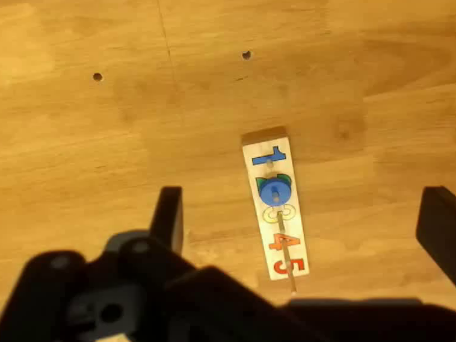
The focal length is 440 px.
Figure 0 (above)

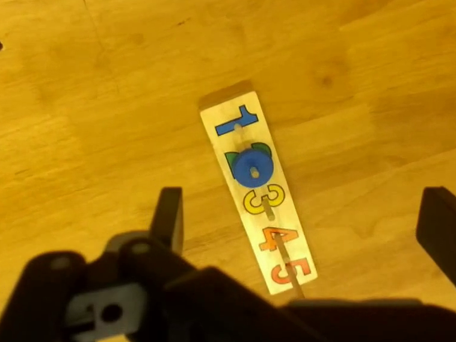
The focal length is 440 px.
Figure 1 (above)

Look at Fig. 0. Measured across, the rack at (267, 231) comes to 54 mm.
